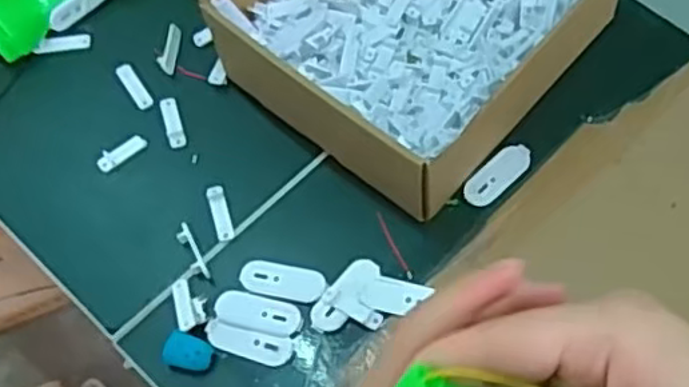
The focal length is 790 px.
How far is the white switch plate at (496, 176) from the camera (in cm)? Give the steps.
Opposite edges: (467, 203), (527, 147)
Actual span ≈ 5.1 cm
Span in pixels = √((527 − 467)² + (203 − 147)²) = 82 px
Distance from the camera = focal length × actual span ÷ span in pixels = 790 × 5.1 ÷ 82 = 49.1 cm
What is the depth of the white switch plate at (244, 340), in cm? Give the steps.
Opposite edges: (205, 332), (293, 355)
Actual span ≈ 5.1 cm
Span in pixels = √((293 − 205)² + (355 − 332)²) = 91 px
Distance from the camera = focal length × actual span ÷ span in pixels = 790 × 5.1 ÷ 91 = 44.3 cm
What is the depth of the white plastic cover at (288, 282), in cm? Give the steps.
Opposite edges: (239, 273), (324, 290)
Actual span ≈ 5.0 cm
Span in pixels = √((324 − 239)² + (290 − 273)²) = 87 px
Distance from the camera = focal length × actual span ÷ span in pixels = 790 × 5.0 ÷ 87 = 45.4 cm
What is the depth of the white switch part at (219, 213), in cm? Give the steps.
Opposite edges: (212, 186), (226, 243)
Actual span ≈ 3.5 cm
Span in pixels = √((226 − 212)² + (243 − 186)²) = 59 px
Distance from the camera = focal length × actual span ÷ span in pixels = 790 × 3.5 ÷ 59 = 46.9 cm
